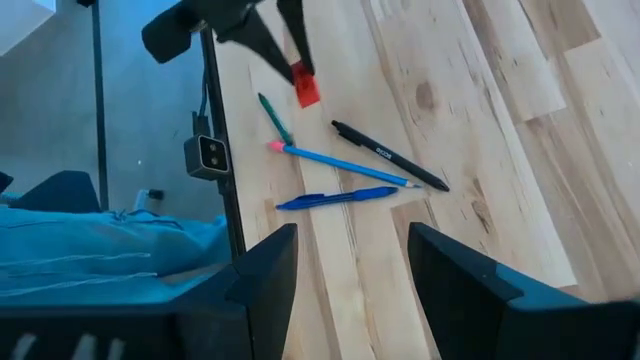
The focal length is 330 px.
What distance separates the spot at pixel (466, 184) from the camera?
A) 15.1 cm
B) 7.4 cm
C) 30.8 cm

C)

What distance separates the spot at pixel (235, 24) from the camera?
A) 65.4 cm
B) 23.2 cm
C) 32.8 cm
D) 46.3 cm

B)

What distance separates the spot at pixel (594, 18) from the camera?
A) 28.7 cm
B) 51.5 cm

A)

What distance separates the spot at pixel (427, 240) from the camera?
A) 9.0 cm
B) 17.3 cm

A)

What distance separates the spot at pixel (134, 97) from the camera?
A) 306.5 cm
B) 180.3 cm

B)

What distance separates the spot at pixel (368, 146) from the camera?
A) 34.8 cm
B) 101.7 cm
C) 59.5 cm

A)

